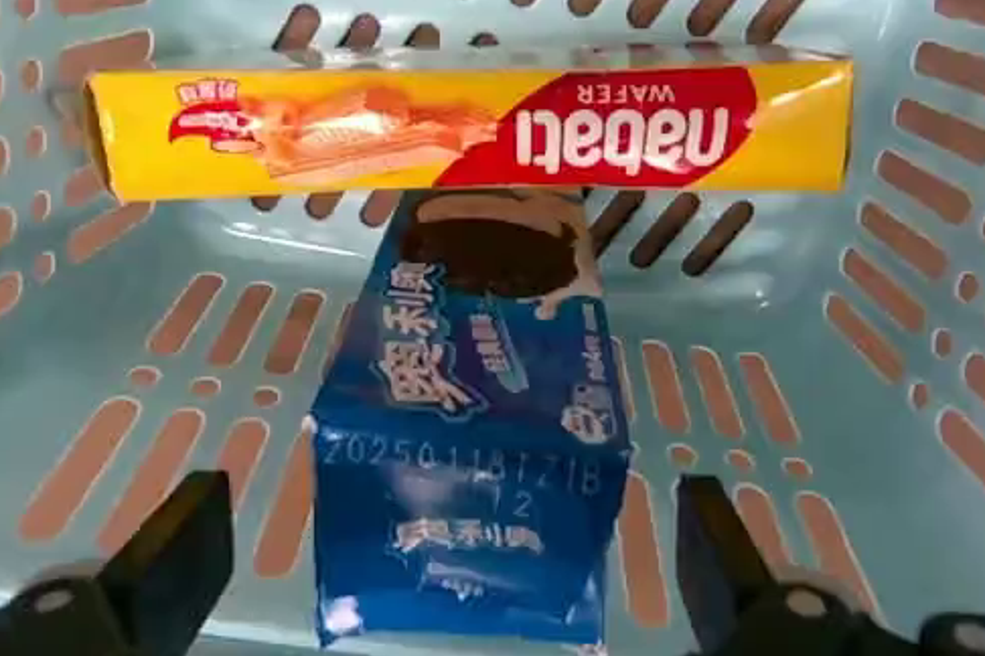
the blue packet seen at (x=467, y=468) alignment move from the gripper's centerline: Right: 0.2 cm / up: 1.0 cm.
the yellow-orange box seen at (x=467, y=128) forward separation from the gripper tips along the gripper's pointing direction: 5.1 cm.
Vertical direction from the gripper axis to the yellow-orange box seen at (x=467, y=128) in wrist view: Up.
